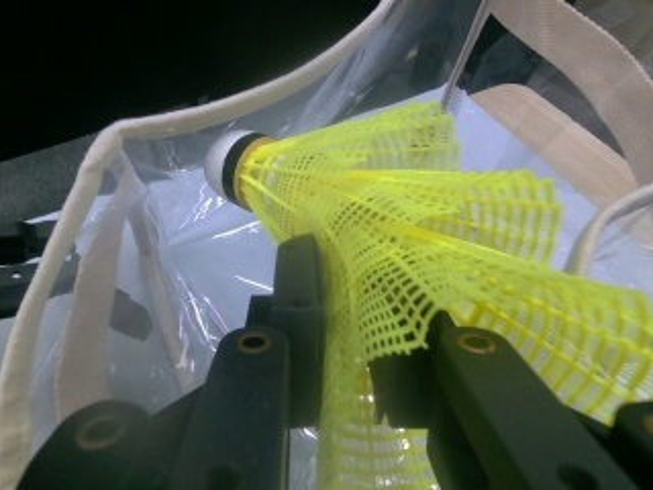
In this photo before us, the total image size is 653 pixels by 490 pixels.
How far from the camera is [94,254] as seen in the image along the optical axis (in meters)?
0.163

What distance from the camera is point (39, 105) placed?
0.873 metres

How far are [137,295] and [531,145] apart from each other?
1.221 feet

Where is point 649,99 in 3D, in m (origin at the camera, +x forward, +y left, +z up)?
(0.198, -0.139, 0.063)

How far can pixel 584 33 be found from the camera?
221mm

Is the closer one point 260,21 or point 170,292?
point 170,292

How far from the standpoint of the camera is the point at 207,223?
34.4 cm

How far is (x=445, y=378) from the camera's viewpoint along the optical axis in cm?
6.8

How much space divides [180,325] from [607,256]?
0.317 m

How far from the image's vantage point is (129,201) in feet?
0.582

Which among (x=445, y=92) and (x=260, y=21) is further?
(x=260, y=21)

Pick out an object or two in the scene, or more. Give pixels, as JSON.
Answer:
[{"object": "netted skirt", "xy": [441, 235]}]

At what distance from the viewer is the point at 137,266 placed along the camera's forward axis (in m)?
0.314

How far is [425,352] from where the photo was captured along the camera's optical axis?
0.249 feet

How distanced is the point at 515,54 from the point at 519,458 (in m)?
0.262

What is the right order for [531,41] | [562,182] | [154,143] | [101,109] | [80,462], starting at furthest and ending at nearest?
[101,109]
[562,182]
[531,41]
[154,143]
[80,462]

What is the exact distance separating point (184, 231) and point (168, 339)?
0.309 feet

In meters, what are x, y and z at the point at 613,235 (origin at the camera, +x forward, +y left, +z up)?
(0.359, -0.224, 0.007)
